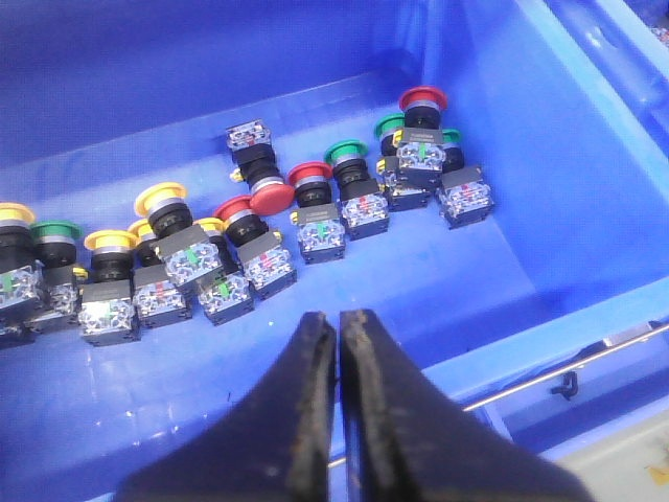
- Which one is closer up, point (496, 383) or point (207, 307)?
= point (496, 383)
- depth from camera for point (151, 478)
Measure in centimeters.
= 5.5
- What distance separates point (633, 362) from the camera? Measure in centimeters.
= 37.8
